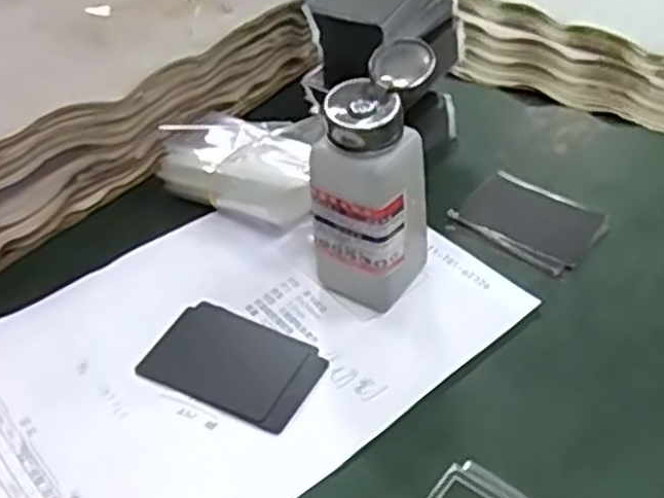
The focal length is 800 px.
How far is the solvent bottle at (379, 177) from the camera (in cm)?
45.9
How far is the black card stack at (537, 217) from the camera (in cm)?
53.7
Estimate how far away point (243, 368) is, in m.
0.45
